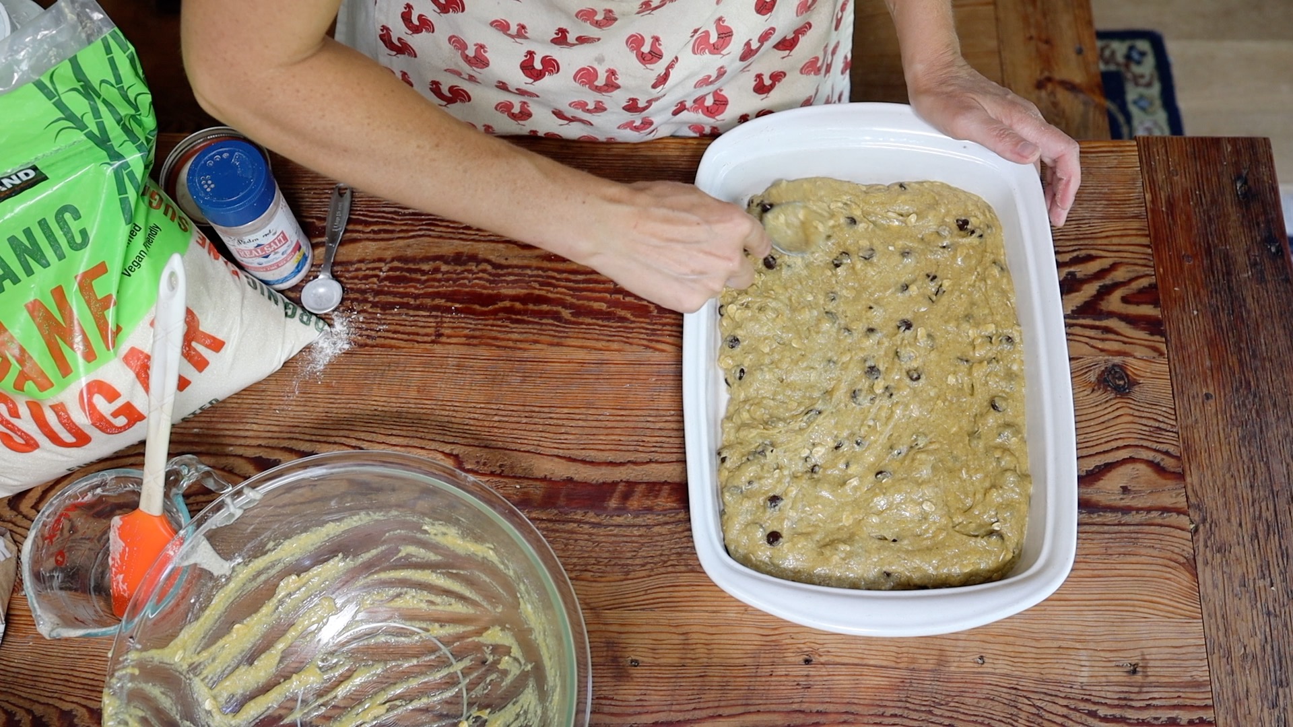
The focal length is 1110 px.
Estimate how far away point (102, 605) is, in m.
0.72
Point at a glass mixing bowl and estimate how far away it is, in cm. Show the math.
Location: (355, 607)
Opposite edges: (127, 618), (573, 599)
Size in pixels = sqrt((573 - 127)**2 + (618 - 599)**2) = 446 px
Real size ~ 29.3 cm
Distance from the camera = focal length * real size / size in pixels = 1110 * 29.3 / 446 = 72.9 cm
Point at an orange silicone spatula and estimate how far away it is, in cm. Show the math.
Location: (163, 383)
Opposite edges: (122, 616), (178, 256)
Size in pixels = sqrt((178 - 122)**2 + (616 - 256)**2) = 364 px
Real size ~ 22.6 cm
Distance from the camera = focal length * real size / size in pixels = 1110 * 22.6 / 364 = 68.9 cm
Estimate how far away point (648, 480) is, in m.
0.76
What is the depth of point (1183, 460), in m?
0.76
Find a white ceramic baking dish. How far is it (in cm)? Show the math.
Location: (1044, 363)
Opposite edges: (861, 104), (927, 631)
Size in pixels = sqrt((927 - 861)**2 + (631 - 104)**2) = 531 px
Real size ~ 35.8 cm
Distance from the camera = focal length * real size / size in pixels = 1110 * 35.8 / 531 = 74.8 cm
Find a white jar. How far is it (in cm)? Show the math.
Location: (250, 213)
Opposite edges: (206, 148), (296, 282)
Size in pixels = sqrt((296 - 206)**2 + (282 - 148)**2) = 161 px
Real size ~ 10.6 cm
Distance from the camera = focal length * real size / size in pixels = 1110 * 10.6 / 161 = 73.1 cm
